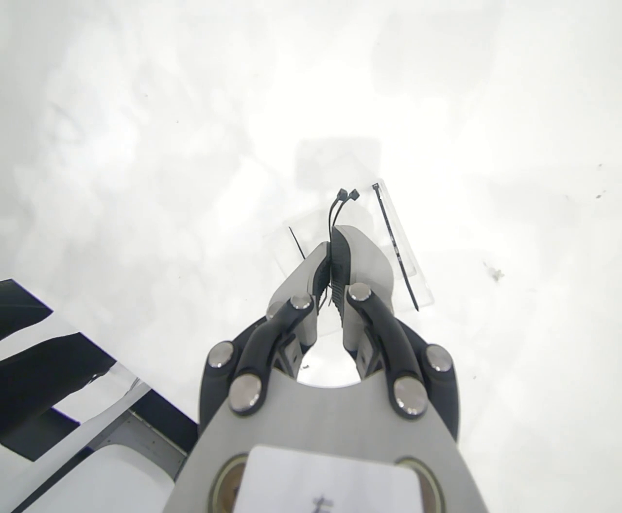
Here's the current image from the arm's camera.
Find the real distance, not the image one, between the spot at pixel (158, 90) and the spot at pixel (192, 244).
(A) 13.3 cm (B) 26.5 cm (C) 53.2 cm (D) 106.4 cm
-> A
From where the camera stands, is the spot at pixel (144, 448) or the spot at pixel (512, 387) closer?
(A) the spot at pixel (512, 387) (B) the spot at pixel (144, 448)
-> A
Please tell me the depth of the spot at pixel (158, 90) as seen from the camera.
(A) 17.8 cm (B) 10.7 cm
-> A
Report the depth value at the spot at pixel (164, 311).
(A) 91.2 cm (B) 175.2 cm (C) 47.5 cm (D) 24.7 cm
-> D
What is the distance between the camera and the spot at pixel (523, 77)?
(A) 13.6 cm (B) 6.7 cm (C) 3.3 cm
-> A
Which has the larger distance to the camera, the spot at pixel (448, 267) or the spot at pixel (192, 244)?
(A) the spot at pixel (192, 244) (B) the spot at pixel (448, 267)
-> A
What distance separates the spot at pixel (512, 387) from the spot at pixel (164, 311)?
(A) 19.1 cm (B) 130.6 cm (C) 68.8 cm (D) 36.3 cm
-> D
